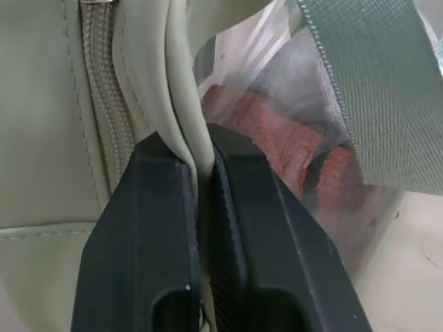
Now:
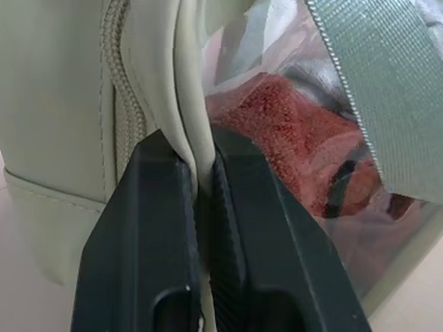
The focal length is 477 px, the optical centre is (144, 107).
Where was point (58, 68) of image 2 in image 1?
out of view
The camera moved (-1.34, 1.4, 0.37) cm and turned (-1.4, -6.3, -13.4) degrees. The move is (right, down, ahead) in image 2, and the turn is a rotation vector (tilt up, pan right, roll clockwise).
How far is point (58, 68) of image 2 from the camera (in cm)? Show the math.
Same point in image 1: out of view, so can't triangulate
Estimated depth ≈ 12.5 cm
